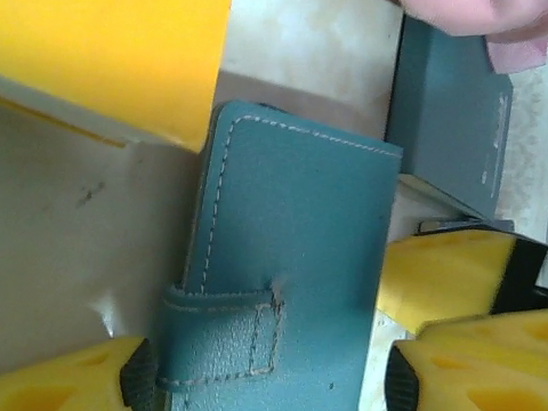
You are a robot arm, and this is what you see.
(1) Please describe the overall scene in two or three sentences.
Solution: A teal, leather-like item with pale stitching and a strap lies on a light, glossy surface between yellow gripper fingers with dark tips. A bright yellow object is at the upper left, and a dark blue-grey, book-like object is at the upper right. Something pink is partly visible in the top right corner.
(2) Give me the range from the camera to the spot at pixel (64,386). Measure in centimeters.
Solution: About 7.1 centimetres.
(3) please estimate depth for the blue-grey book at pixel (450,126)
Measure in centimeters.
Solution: About 20.5 centimetres.
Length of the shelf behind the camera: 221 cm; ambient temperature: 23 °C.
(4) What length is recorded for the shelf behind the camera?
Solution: 221 cm
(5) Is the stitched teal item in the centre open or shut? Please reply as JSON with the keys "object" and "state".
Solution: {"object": "stitched teal item", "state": "shut"}
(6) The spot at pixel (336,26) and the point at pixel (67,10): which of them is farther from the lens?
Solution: The spot at pixel (336,26).
